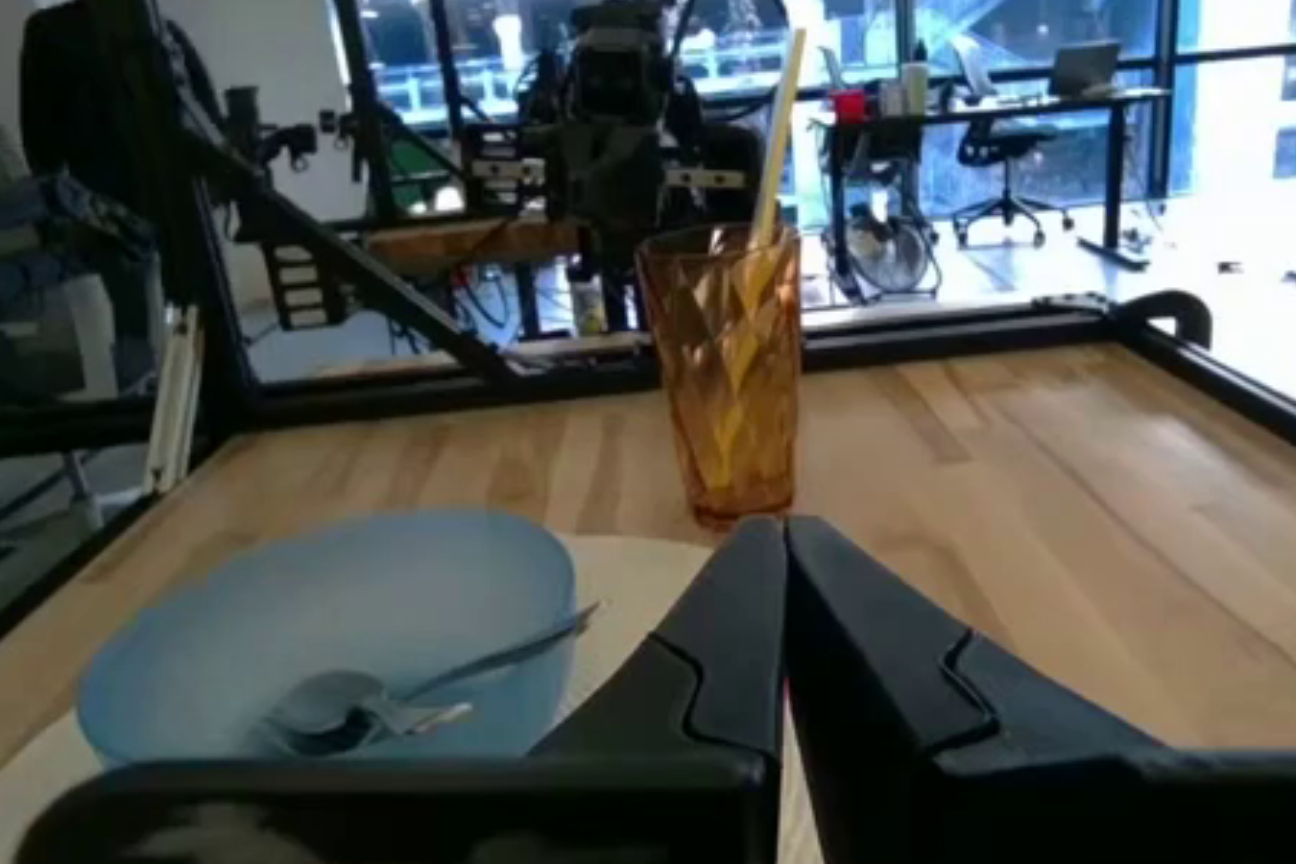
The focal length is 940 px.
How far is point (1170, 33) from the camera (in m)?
4.42
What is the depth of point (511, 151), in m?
0.59
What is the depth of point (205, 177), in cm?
69.3
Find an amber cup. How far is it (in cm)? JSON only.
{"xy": [724, 300], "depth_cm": 47.2}
